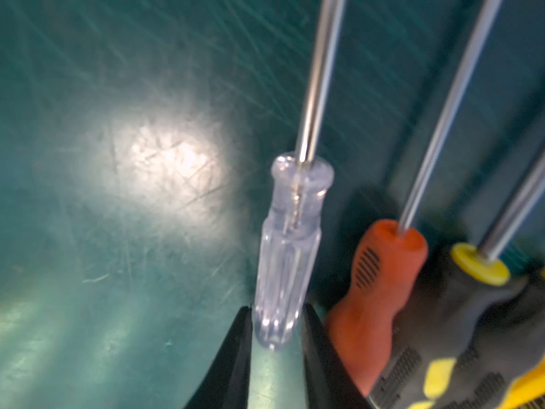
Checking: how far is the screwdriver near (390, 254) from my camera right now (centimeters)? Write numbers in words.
Six centimetres.
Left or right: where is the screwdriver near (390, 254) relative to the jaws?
Right.
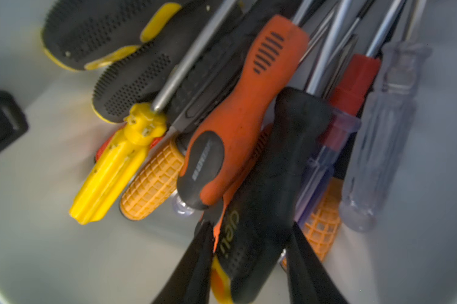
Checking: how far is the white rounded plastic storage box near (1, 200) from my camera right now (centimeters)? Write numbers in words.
Nine centimetres.
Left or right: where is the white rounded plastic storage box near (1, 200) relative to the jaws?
Left.
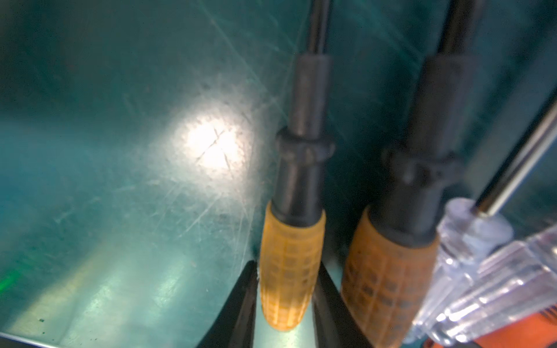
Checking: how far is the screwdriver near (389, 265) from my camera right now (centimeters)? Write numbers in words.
Six centimetres.
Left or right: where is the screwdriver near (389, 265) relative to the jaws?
Right.
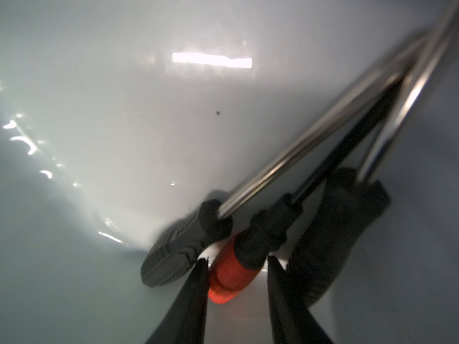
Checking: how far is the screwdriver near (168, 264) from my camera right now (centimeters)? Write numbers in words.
Nine centimetres.
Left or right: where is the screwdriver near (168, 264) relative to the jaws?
Left.
